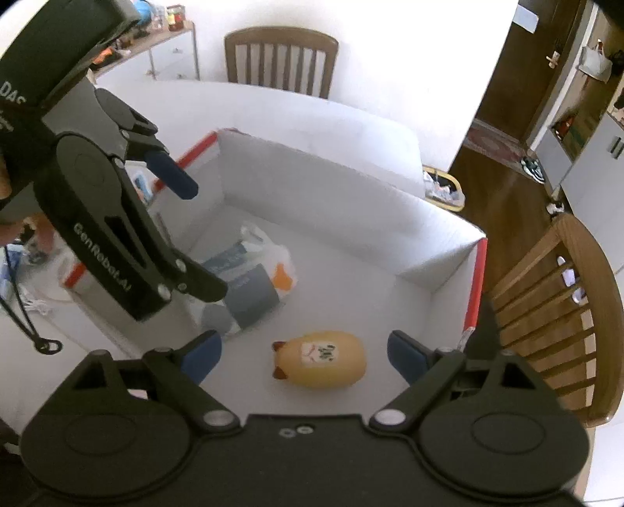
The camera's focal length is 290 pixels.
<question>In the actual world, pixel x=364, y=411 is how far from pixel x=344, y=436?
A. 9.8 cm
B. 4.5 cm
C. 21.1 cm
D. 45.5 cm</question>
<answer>C</answer>
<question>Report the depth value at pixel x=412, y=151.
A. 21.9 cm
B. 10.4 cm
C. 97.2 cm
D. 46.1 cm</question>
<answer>D</answer>
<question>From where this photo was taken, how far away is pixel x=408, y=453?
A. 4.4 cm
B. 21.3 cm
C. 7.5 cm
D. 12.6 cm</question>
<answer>A</answer>
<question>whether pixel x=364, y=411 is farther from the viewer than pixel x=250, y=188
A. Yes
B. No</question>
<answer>B</answer>
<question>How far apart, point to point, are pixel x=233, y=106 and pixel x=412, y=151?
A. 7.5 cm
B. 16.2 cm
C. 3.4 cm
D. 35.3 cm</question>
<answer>D</answer>
